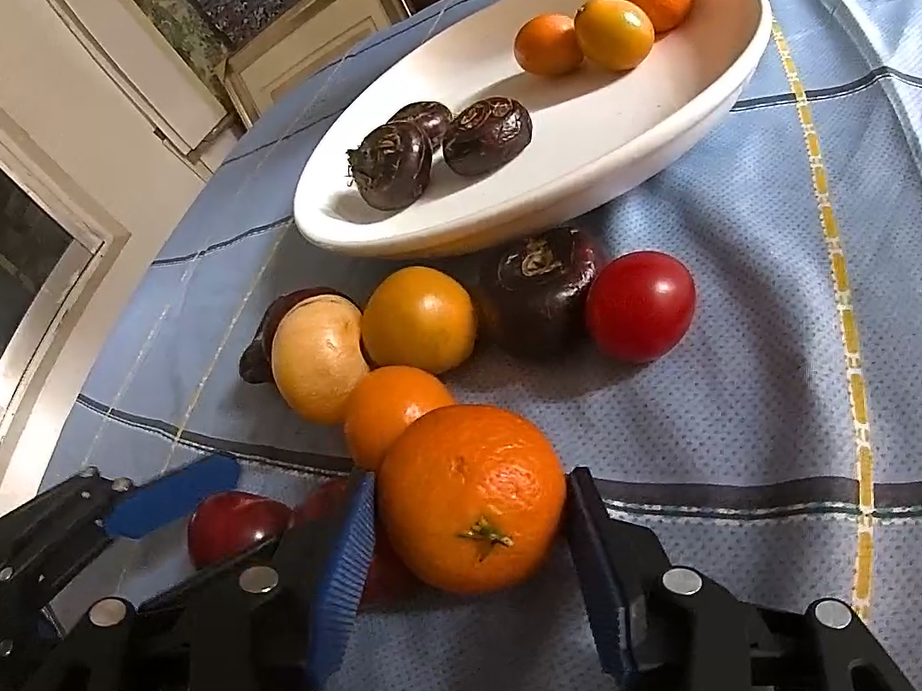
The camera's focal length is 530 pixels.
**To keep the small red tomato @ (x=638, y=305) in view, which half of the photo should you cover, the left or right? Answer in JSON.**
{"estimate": "left"}

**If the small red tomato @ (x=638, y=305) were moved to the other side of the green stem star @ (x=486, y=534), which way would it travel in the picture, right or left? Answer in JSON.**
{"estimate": "left"}

